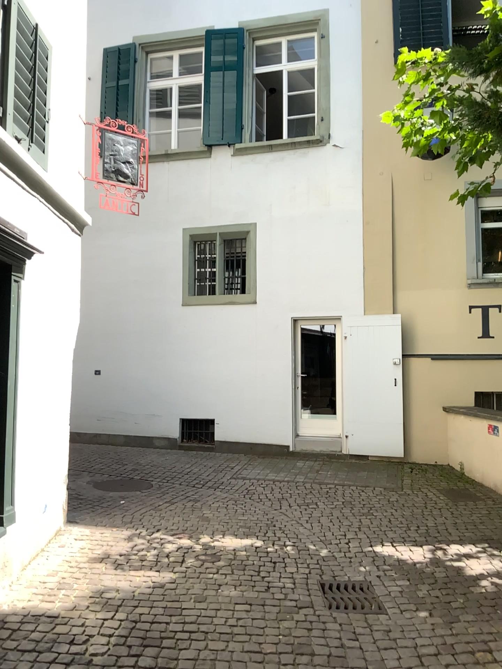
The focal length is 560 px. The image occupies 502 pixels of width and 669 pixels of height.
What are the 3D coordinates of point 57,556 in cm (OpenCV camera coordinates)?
(-147, 170, 422)

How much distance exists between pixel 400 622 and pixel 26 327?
3.28m

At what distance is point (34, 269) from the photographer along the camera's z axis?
423cm

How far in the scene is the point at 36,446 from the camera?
4.34 m

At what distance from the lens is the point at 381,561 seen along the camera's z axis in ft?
14.4

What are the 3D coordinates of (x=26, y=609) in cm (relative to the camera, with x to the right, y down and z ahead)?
(-136, 166, 335)

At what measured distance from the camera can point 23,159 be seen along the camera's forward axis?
4.02 m

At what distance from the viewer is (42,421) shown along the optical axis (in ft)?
14.4

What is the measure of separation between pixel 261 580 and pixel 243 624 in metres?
0.69

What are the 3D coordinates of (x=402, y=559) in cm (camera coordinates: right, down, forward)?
(120, 181, 445)

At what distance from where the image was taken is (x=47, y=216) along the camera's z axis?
175 inches

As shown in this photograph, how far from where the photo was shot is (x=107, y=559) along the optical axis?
423cm

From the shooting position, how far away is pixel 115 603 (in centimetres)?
349

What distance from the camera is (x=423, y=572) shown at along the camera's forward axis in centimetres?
418
